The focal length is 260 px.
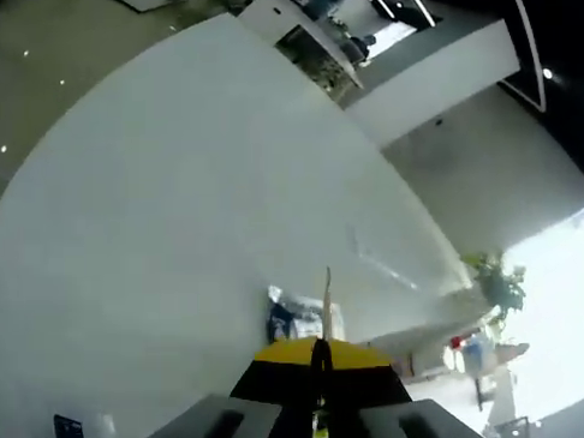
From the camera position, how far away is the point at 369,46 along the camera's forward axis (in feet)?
10.271

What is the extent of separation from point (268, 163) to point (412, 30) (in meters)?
5.582

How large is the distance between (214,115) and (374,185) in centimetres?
47.6

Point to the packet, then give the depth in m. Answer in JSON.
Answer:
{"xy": [285, 321], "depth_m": 0.234}

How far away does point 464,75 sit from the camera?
1825mm

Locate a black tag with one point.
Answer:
[72,433]

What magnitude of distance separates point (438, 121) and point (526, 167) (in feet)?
4.525

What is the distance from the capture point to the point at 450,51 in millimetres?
1674

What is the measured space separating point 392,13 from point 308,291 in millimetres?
5979

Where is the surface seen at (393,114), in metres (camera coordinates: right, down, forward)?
(1.033, -1.106, 2.351)

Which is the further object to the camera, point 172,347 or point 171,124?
point 171,124

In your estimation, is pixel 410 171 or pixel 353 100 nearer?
pixel 353 100

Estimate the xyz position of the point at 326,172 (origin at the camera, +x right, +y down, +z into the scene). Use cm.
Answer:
(6.3, -8.8, 47.0)

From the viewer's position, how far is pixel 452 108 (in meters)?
2.728

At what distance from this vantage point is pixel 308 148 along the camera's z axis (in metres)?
0.457

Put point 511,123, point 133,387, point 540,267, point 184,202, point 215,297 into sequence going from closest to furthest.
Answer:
point 133,387 < point 215,297 < point 184,202 < point 540,267 < point 511,123

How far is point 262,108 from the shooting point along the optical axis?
407 mm

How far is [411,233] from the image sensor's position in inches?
28.77

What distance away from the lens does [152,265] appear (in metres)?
0.170
